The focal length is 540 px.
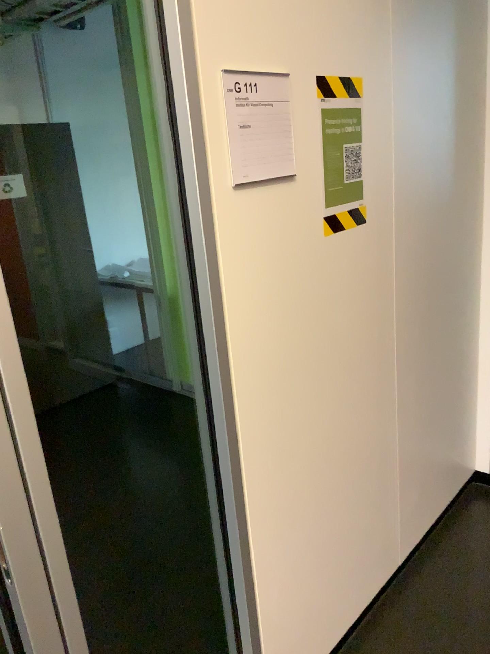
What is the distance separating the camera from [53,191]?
3.62m

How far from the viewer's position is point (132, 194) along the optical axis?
437cm

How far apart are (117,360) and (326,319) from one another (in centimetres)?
315

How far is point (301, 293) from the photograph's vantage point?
1.34 metres

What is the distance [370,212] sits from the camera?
5.11 ft

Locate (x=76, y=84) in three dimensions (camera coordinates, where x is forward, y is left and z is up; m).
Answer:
(4.32, 1.33, 1.87)

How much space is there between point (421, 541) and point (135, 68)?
296cm

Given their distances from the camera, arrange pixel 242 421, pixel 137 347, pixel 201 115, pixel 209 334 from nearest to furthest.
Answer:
pixel 201 115, pixel 209 334, pixel 242 421, pixel 137 347

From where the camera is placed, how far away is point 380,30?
1.48 meters

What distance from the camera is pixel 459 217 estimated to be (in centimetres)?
203

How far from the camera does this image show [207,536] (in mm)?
2348

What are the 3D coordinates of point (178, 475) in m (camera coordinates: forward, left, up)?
(2.82, 0.34, -0.80)

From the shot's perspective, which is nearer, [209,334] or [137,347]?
[209,334]

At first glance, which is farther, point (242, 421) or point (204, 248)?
point (242, 421)

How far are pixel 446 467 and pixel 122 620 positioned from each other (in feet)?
4.64

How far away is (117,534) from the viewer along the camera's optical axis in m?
2.42

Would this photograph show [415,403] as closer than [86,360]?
Yes

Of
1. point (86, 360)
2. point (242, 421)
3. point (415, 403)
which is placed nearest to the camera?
point (242, 421)

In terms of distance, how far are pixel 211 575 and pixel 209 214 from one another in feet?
5.29

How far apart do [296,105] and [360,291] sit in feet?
1.86

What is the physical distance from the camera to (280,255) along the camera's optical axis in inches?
49.7

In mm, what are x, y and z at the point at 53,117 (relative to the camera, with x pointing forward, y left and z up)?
(4195, 1466, 1557)

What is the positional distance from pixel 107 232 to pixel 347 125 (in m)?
3.57
